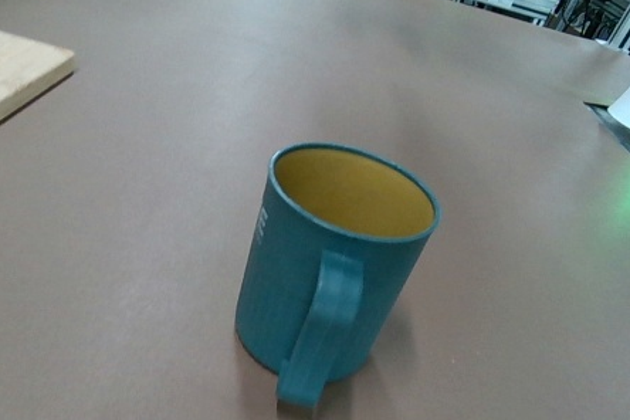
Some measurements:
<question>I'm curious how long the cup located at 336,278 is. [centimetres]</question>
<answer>It measures roughly 11.9 centimetres.</answer>
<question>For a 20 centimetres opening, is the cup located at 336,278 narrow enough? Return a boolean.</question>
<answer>true</answer>
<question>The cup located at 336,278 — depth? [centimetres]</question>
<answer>21.2 centimetres.</answer>
